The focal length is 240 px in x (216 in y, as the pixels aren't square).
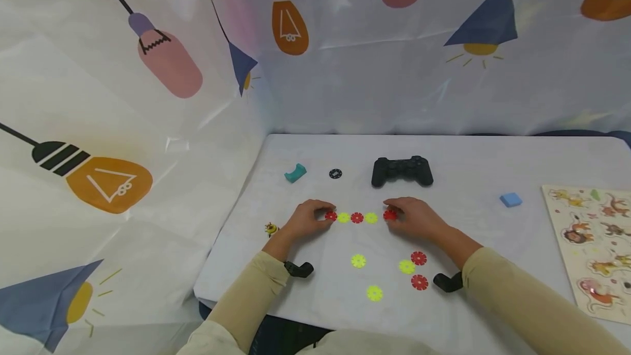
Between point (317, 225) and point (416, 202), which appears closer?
point (416, 202)

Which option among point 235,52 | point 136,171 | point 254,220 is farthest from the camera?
point 254,220

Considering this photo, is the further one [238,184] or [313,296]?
[238,184]

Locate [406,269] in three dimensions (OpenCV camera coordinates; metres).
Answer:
(0.197, 0.221, 0.506)

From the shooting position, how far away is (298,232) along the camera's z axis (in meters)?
0.541

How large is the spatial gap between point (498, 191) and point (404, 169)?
22.6cm

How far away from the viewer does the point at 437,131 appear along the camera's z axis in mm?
726

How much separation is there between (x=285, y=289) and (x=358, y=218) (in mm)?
254

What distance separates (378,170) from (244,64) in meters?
0.460

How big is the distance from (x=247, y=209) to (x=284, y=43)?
1.620ft

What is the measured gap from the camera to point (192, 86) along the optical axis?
1.540ft

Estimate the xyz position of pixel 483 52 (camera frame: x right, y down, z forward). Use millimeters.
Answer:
(363, -301, 512)

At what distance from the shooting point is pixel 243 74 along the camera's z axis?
1.982ft

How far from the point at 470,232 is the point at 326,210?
1.085ft

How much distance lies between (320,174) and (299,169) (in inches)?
2.59

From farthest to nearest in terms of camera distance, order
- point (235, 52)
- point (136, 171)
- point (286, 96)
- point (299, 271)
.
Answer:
point (286, 96), point (235, 52), point (299, 271), point (136, 171)

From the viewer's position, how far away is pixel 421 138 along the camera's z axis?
2.372 feet

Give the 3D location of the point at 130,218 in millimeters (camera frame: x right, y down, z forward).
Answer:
(-335, 84, 425)

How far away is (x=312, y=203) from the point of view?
59.0 cm

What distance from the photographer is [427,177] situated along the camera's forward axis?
24.05 inches

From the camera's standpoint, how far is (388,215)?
0.578 meters

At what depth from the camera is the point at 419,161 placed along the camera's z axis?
24.43 inches

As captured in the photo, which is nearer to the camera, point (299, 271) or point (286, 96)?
point (299, 271)
